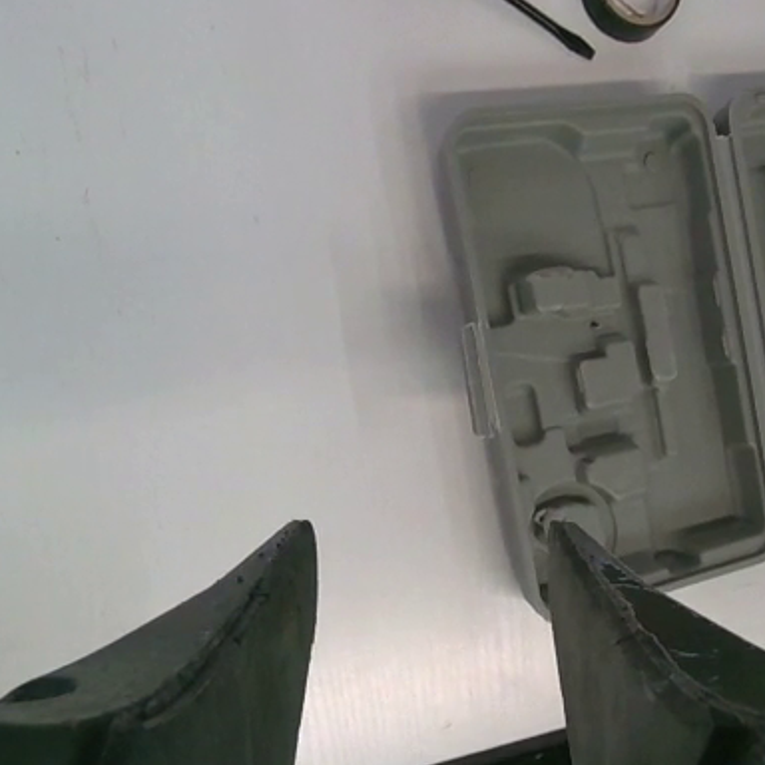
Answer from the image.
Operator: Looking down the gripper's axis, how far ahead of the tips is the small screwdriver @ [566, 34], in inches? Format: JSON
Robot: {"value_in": 10.2}
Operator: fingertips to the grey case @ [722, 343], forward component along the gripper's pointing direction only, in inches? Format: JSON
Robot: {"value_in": 6.6}
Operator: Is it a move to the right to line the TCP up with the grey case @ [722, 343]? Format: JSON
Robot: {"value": true}
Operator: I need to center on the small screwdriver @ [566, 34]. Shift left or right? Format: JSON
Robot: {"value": "right"}
